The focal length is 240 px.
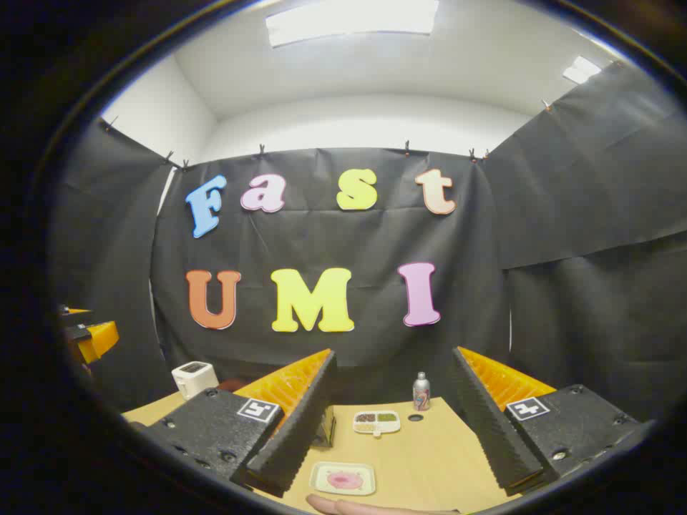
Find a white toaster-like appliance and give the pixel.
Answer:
[193, 378]

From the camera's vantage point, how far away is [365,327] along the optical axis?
92.2 centimetres

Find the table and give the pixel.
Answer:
(424, 465)

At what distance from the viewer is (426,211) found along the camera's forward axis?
1.015 m

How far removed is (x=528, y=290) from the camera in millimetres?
742

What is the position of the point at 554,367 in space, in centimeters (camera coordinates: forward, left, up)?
(50.3, -79.5, -50.2)

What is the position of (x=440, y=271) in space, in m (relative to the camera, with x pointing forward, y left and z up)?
(0.949, -0.425, -0.070)

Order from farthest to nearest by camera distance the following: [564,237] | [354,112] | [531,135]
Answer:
[354,112] → [531,135] → [564,237]

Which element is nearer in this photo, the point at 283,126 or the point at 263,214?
the point at 263,214

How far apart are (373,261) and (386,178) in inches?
19.00

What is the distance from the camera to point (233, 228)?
1.019 meters

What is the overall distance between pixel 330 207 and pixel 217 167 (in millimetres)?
764

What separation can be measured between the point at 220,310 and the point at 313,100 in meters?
1.967

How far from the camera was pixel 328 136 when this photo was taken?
1.411m

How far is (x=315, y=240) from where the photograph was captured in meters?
1.017

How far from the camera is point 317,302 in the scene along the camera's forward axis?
96.0 centimetres

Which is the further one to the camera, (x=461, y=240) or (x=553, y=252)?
(x=461, y=240)

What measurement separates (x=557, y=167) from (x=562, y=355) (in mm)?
862

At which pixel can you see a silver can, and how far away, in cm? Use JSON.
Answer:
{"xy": [421, 392], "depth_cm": 67.3}

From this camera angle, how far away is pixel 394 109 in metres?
1.481

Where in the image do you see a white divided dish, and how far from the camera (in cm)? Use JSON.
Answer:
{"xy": [376, 422], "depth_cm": 61.4}
